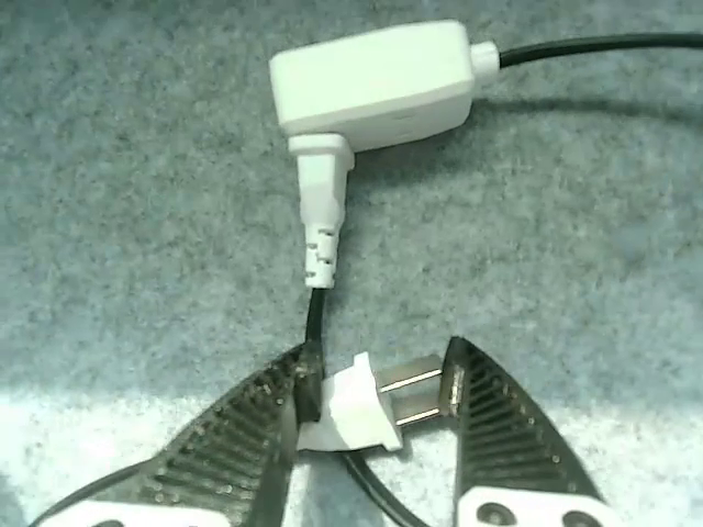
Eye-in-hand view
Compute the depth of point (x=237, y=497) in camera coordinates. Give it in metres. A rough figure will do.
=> I'd estimate 0.07 m.
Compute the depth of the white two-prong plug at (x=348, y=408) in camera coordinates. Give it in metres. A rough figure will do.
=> I'd estimate 0.11 m.
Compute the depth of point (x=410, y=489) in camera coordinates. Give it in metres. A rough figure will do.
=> I'd estimate 0.12 m.
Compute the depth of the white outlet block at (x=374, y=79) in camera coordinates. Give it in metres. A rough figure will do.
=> I'd estimate 0.12 m.
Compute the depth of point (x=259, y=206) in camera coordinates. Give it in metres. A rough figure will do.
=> I'd estimate 0.15 m.
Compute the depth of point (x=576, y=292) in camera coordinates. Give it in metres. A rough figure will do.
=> I'd estimate 0.13 m.
